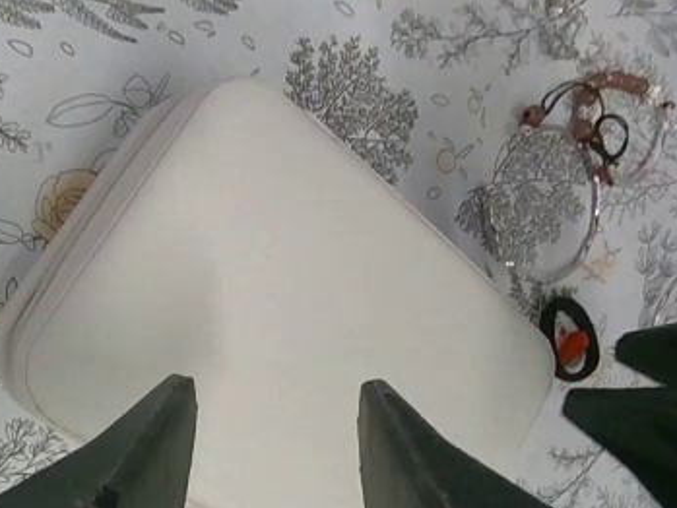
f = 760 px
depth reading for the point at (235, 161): 19 centimeters
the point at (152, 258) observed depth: 18 centimeters
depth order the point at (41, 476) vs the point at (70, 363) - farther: the point at (70, 363)
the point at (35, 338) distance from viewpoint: 17 centimeters
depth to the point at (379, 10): 28 centimeters
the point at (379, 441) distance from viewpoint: 12 centimeters
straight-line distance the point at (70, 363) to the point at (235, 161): 7 centimeters
